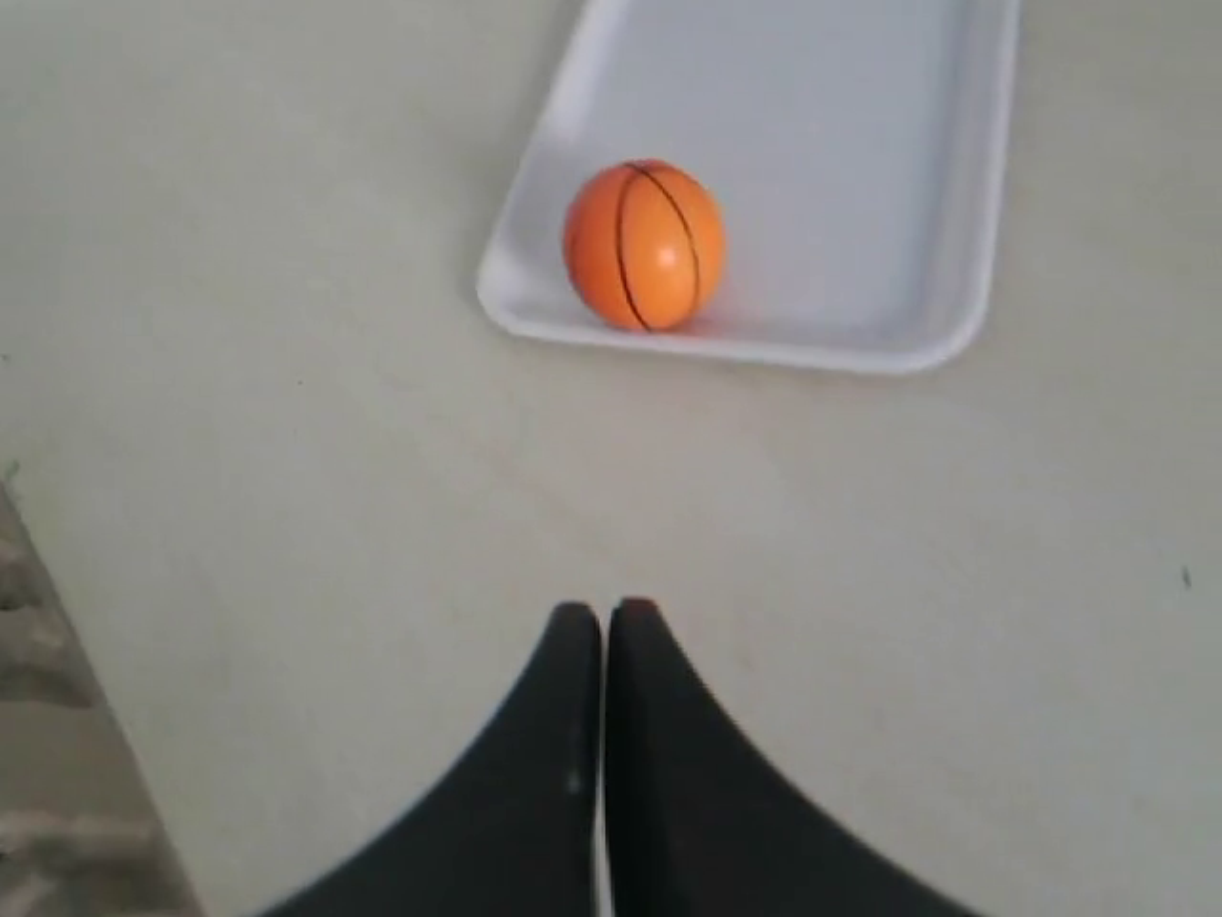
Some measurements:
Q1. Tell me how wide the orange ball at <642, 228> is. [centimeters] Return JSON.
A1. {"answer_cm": 6}

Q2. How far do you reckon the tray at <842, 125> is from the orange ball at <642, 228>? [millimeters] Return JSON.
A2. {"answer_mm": 133}

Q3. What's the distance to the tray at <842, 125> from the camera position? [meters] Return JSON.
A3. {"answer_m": 0.40}

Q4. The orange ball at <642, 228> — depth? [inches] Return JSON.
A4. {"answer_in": 13}

